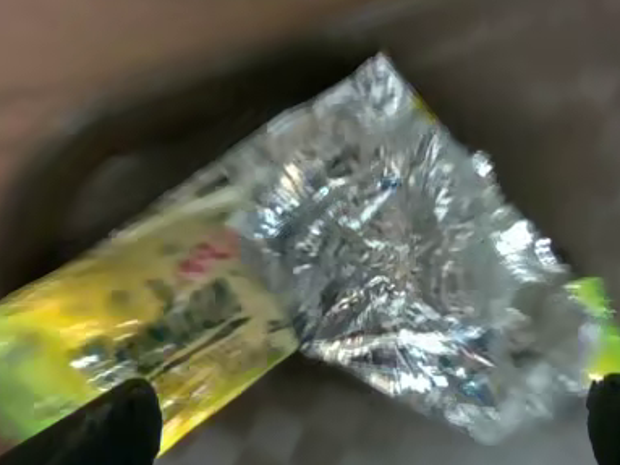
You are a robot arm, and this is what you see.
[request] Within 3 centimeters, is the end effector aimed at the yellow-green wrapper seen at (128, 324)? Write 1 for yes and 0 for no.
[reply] 0
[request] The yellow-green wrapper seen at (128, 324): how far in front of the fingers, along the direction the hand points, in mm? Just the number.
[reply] 31
